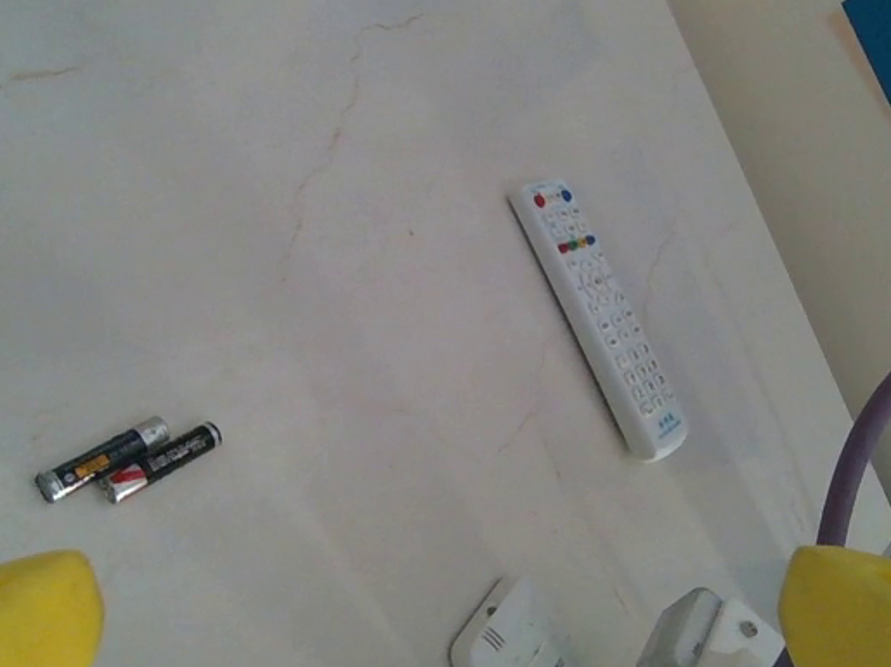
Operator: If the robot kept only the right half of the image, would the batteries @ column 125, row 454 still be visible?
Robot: no
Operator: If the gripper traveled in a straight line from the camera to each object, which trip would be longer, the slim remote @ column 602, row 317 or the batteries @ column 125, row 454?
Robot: the slim remote
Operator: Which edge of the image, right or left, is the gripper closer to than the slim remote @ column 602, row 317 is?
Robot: left
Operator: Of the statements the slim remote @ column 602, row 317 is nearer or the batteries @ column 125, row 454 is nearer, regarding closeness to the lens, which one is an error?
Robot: the slim remote is nearer
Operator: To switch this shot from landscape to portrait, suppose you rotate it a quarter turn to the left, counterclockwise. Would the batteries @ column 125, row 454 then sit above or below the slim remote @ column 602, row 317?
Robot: below
